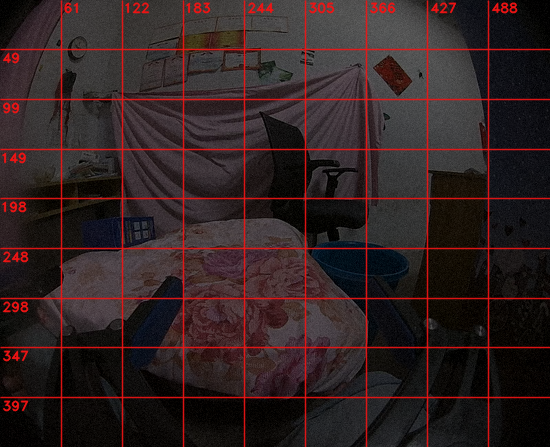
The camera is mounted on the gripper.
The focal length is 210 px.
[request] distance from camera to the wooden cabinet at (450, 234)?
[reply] I'd say 62.4 cm.
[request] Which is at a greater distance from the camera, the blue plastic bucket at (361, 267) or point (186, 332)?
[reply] The blue plastic bucket at (361, 267), I'd say.
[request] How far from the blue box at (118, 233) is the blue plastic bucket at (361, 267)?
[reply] Somewhere around 68.8 cm.
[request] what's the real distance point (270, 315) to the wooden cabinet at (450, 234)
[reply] Around 83.4 cm, point to point.
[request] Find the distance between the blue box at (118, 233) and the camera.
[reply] Approximately 39.7 cm.
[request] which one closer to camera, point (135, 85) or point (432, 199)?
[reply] It's point (432, 199).
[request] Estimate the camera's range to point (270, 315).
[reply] I'd say 22.1 cm.
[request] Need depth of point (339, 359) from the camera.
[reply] Looks like 20.4 cm.
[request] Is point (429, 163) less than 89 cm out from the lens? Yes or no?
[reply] No
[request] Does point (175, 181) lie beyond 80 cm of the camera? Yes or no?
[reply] Yes
